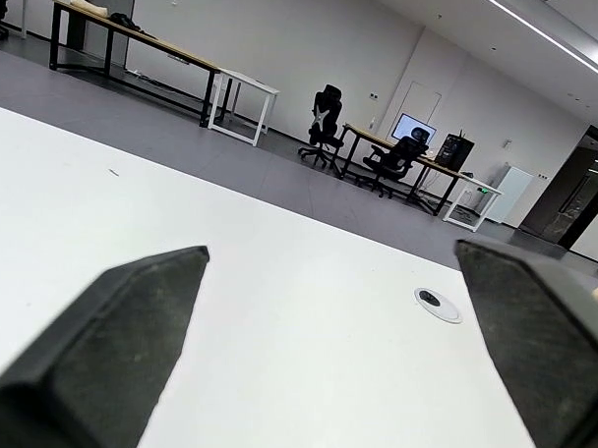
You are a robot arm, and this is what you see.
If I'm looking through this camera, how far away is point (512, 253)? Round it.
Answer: 3 inches
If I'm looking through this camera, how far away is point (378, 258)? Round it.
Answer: 17 inches
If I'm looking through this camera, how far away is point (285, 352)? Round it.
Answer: 8 inches
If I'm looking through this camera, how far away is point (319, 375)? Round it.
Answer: 8 inches
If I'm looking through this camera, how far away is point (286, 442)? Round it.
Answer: 6 inches
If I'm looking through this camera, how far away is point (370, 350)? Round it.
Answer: 10 inches
